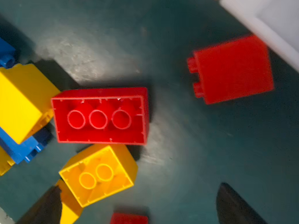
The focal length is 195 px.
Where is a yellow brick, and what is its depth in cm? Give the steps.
Position in the image: (98, 174)
Edges: (67, 185), (132, 157)
Span in the image = sqrt((132 - 67)^2 + (185 - 157)^2) = 71 px
Actual span: about 5.3 cm
Depth = focal length * actual span / span in the image = 195 * 5.3 / 71 = 14.6 cm
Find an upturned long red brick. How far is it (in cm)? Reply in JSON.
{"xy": [100, 117], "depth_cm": 13.5}
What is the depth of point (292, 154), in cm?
13.4
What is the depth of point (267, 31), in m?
0.092
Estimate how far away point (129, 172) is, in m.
0.139
